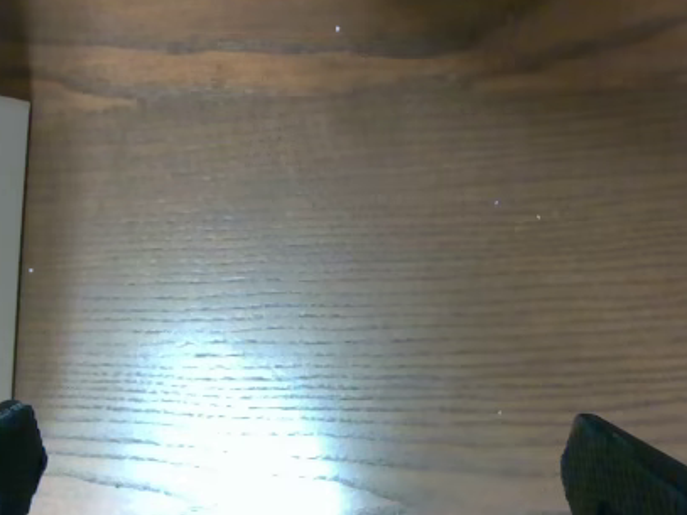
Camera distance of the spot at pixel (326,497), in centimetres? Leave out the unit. 24.8
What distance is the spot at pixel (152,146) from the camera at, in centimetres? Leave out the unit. 22.5
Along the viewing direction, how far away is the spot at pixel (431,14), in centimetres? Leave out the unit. 21.7
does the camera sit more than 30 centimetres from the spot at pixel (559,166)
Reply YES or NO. NO
